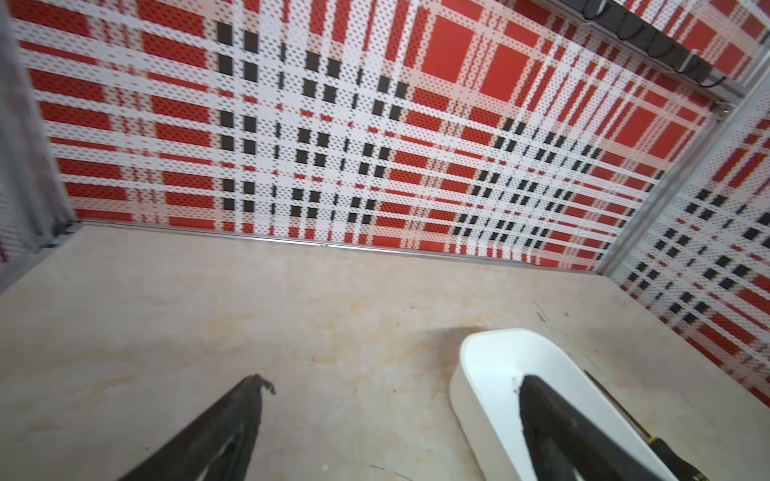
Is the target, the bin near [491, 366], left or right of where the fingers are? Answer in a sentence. Compared with the jaws, the bin near [491, 366] is off to the right.
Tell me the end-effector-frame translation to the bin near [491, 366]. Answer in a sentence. It's 0.141 m to the right, 0.217 m down and 0.185 m forward.
